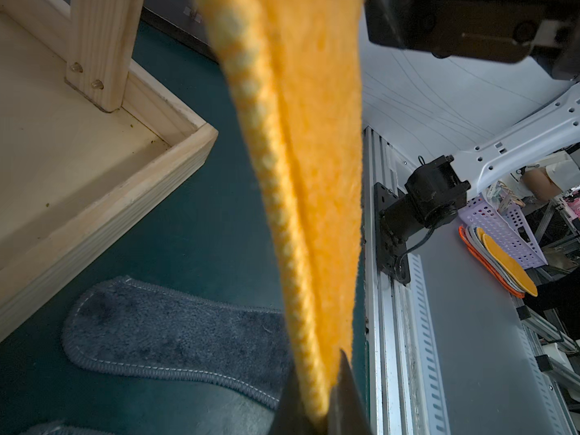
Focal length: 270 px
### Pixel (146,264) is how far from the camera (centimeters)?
The z-distance from the camera to pixel (146,264) is 25.6 cm.

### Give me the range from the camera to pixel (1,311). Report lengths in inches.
Measured from the camera, pixel (1,311) is 6.5 in away.

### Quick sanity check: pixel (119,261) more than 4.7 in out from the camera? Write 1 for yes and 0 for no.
1

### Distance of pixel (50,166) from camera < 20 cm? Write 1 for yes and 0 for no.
0

